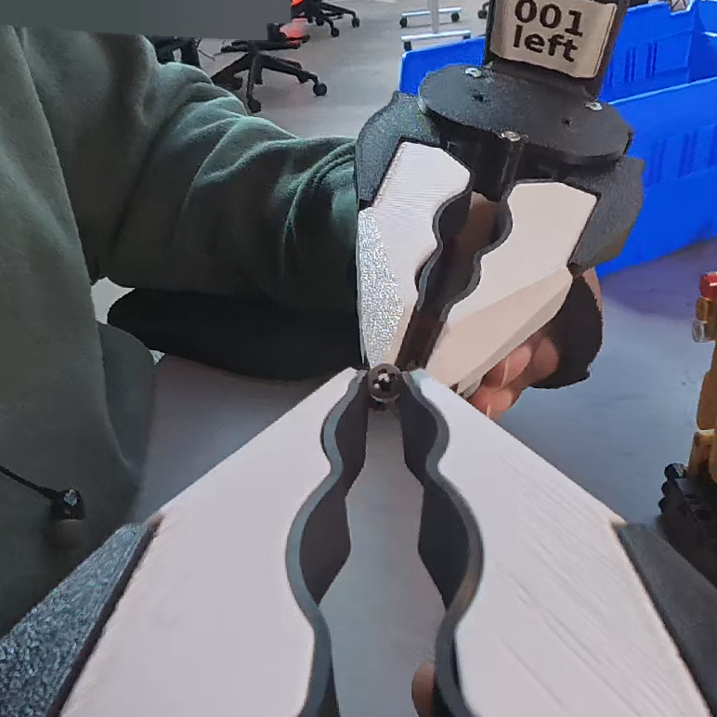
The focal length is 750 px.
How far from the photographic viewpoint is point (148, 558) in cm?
8.9

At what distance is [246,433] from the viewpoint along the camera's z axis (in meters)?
0.35

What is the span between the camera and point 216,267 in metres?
0.40

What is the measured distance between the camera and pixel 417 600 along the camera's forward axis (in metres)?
0.25

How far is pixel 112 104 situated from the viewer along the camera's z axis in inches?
15.25

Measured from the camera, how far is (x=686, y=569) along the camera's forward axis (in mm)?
84
